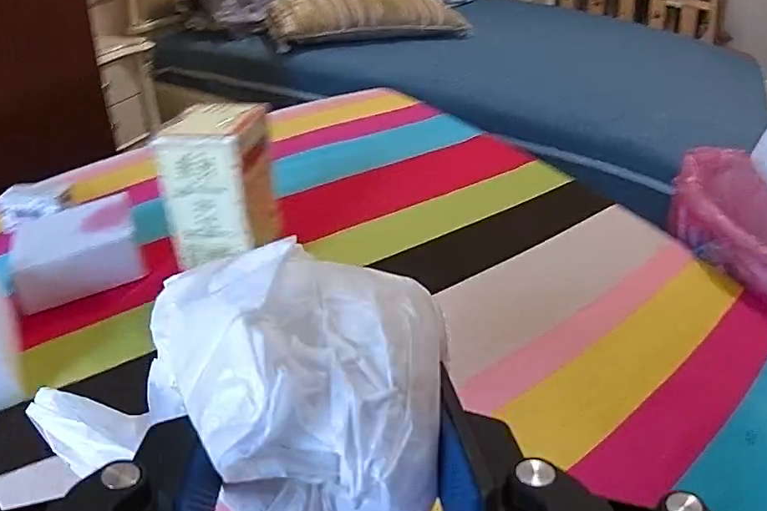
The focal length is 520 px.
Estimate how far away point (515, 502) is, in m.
0.072
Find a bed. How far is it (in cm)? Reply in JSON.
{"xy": [539, 78], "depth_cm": 105.3}
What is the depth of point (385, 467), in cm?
8.8
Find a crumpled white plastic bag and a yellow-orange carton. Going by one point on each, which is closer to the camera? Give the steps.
Crumpled white plastic bag: pixel (307, 395), depth ≈ 8.8 cm
Yellow-orange carton: pixel (219, 182), depth ≈ 26.7 cm
Comparison: 8.8 < 26.7
Closer: crumpled white plastic bag
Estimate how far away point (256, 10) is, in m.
1.522
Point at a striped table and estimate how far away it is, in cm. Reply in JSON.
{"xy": [581, 369], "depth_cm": 23.7}
